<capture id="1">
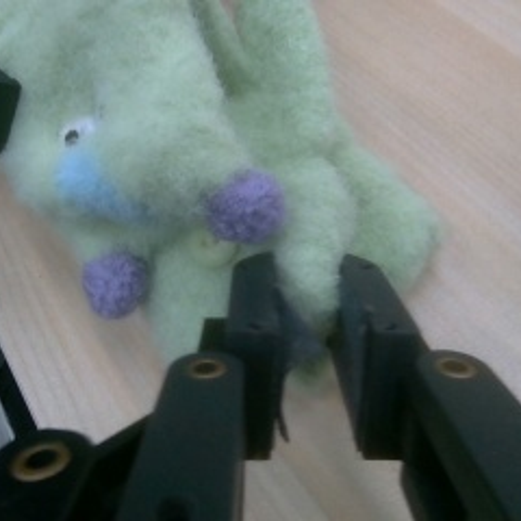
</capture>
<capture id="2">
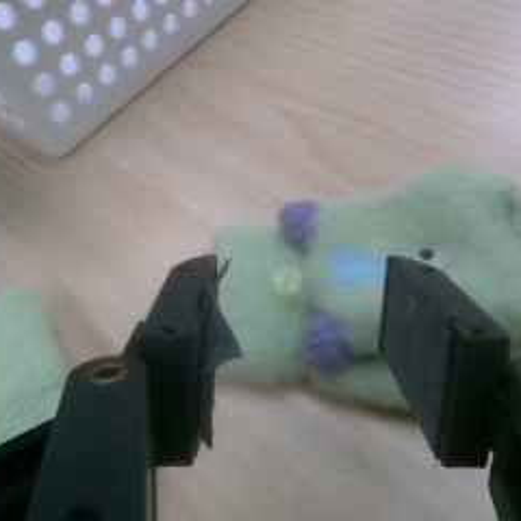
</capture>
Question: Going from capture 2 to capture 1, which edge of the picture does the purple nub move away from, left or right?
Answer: right

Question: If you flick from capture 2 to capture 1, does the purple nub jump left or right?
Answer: left

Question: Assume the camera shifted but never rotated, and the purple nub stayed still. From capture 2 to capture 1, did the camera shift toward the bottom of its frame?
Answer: yes

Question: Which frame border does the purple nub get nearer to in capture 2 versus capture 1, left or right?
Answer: right

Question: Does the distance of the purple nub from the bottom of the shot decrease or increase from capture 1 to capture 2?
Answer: decrease

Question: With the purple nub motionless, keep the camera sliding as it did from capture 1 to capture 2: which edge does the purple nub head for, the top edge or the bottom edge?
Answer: the bottom edge

